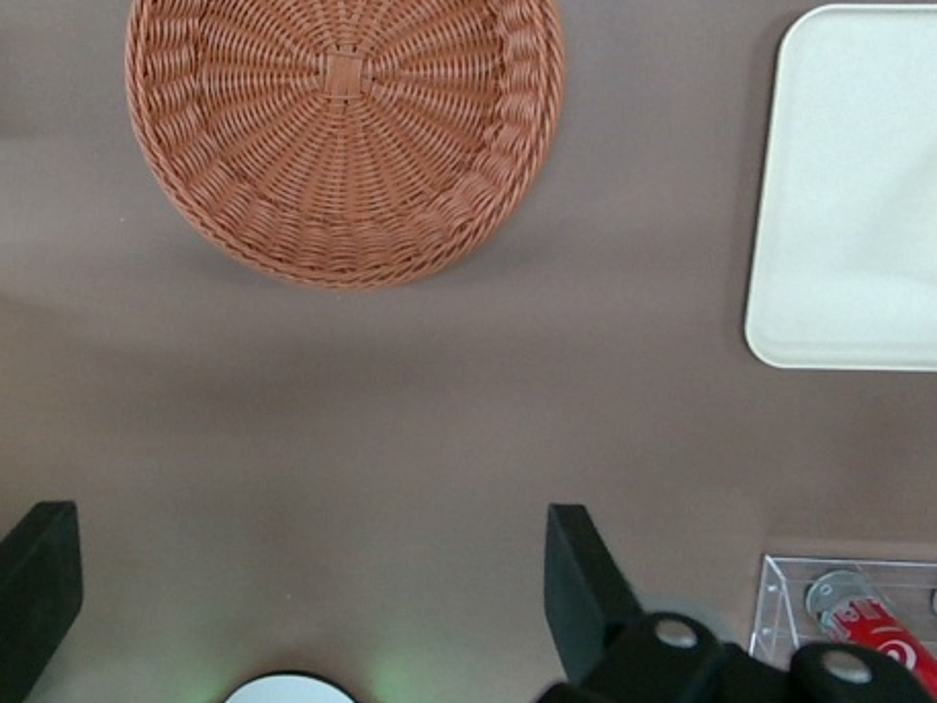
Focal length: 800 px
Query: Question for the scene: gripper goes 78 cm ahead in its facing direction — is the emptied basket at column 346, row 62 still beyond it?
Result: no
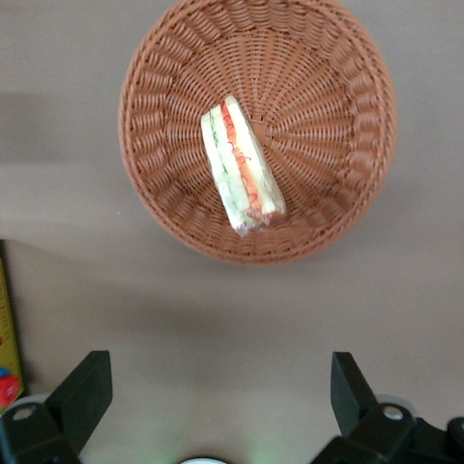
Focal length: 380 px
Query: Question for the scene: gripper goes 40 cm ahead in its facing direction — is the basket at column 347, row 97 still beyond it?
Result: no
